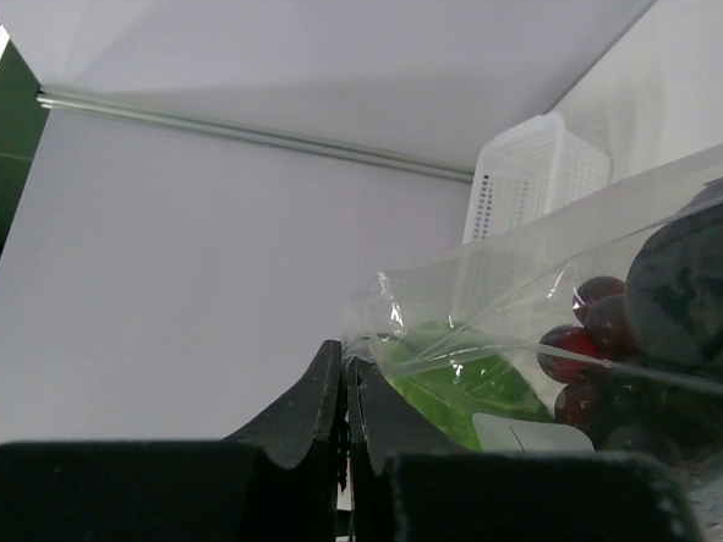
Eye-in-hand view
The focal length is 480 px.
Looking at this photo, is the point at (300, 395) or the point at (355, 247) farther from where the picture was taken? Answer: The point at (355, 247)
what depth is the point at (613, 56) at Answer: Roughly 0.676m
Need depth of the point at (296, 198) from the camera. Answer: Roughly 1.005m
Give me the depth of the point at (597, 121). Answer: Roughly 0.690m
